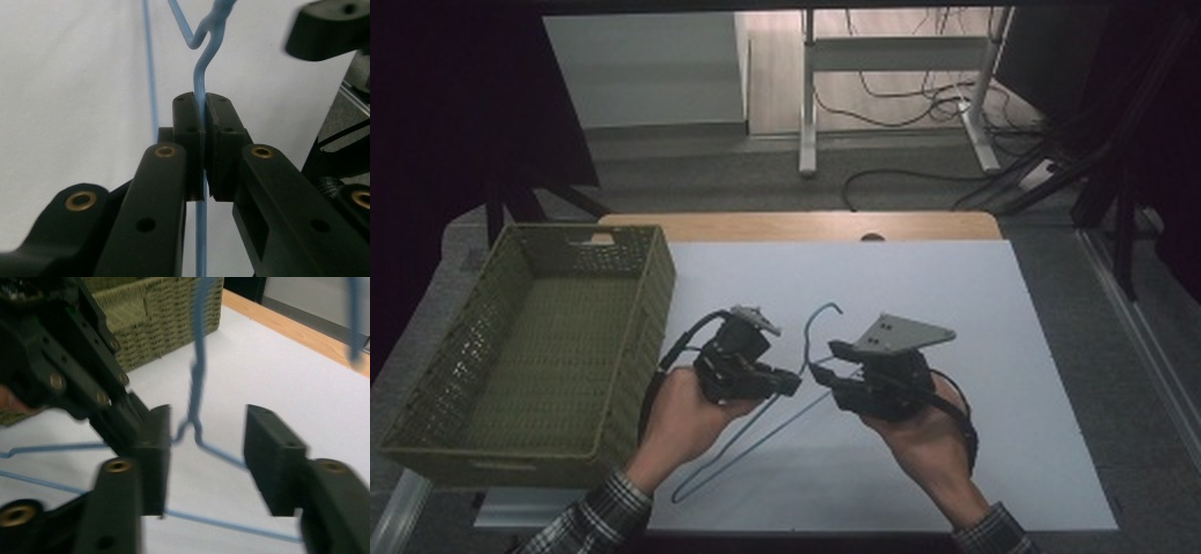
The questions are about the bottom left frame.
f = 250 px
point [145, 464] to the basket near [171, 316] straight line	34.3 centimeters
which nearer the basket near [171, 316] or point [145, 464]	point [145, 464]
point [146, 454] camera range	7.4 centimeters
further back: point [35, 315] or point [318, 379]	point [318, 379]
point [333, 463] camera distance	7.0 centimeters
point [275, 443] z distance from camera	7.7 centimeters
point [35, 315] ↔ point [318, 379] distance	37.6 centimeters
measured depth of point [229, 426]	31.9 centimeters
